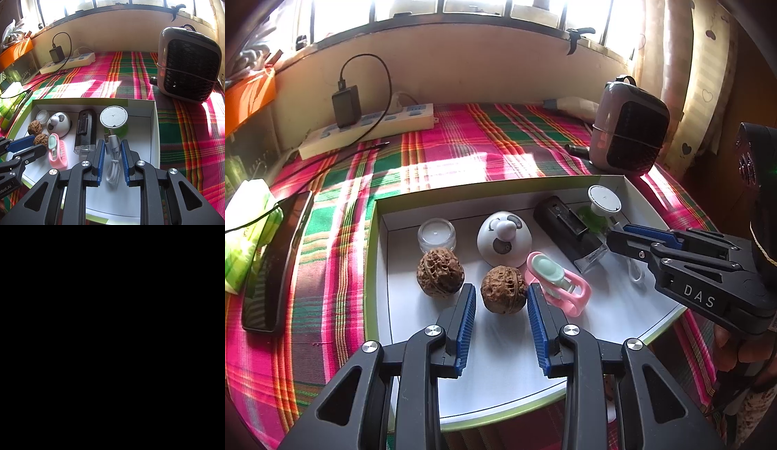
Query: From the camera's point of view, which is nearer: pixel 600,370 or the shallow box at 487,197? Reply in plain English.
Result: Closer: pixel 600,370
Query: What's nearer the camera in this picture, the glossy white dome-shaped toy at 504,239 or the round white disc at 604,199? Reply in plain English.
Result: the glossy white dome-shaped toy
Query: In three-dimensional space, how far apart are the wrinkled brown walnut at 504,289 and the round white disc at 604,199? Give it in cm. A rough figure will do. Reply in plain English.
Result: About 12 centimetres apart.
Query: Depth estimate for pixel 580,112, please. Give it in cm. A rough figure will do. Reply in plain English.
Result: Its depth is about 39 centimetres.
